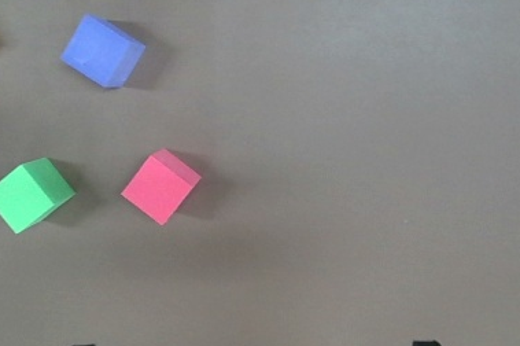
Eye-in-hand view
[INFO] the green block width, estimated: 3.3 in
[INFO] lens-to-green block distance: 24.2 in
